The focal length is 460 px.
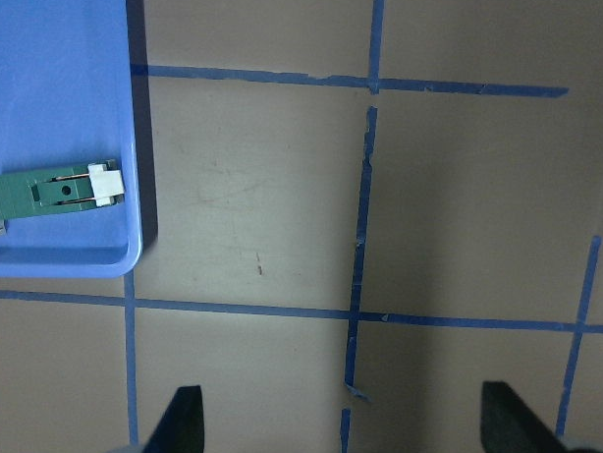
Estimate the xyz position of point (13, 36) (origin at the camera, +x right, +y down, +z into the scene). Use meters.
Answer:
(-0.274, -0.180, 0.434)

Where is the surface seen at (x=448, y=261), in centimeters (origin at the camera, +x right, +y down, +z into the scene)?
(15.2, 3.7, 47.2)

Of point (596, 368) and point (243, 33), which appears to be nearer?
point (243, 33)

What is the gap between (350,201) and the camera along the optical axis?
1.515 feet

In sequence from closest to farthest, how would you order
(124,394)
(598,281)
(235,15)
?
(235,15)
(598,281)
(124,394)

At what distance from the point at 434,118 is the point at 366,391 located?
0.301m

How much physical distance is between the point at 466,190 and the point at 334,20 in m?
0.209

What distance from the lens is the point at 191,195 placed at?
465 mm

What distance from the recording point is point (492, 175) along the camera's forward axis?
453 millimetres

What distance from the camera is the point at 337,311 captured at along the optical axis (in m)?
0.487

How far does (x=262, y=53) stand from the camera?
0.434 meters

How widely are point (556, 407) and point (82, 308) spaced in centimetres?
53.4

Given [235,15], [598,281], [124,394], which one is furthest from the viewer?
[124,394]

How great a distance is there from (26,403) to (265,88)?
17.52 inches

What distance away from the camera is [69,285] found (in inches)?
19.24

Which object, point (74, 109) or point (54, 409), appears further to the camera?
point (54, 409)

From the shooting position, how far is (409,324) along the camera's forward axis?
488mm

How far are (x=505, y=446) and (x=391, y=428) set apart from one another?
1.394 ft

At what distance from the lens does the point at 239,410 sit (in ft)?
1.688

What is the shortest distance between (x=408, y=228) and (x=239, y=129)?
0.197m

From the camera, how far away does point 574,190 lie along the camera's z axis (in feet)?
1.488

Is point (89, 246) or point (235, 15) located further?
point (89, 246)

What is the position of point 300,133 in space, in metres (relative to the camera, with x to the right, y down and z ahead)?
(-0.001, -0.092, 0.449)
